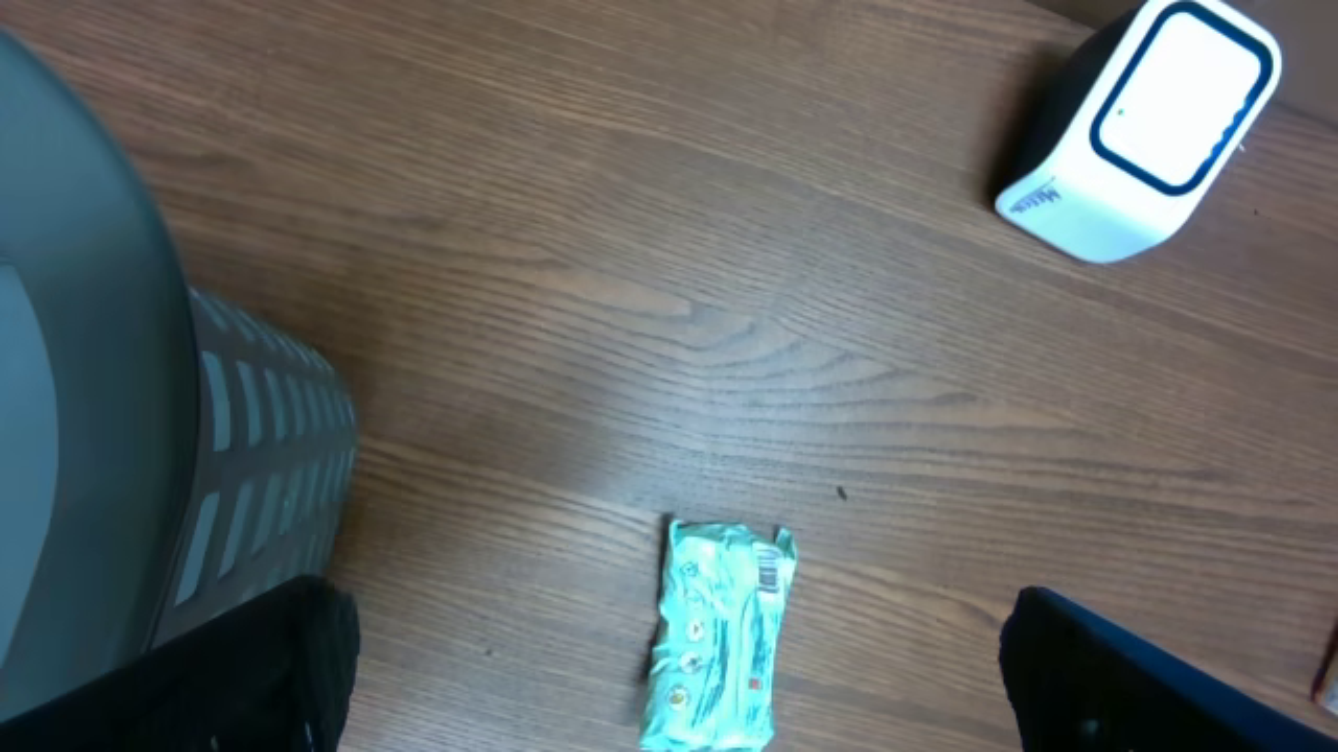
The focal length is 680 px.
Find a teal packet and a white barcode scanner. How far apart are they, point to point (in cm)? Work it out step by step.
Teal packet: at (726, 567), depth: about 37.1 cm
White barcode scanner: at (1167, 82), depth: about 35.7 cm
Gap in the image plane: about 35.0 cm
Depth gap = 37.1 - 35.7 = 1.4 cm
Straight-line distance = sqrt(gap in the image plane^2 + depth gap^2) = sqrt(35.0^2 + 1.4^2) = 35.0 cm
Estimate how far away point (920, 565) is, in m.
0.41
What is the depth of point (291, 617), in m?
0.08
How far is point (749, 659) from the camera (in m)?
0.36
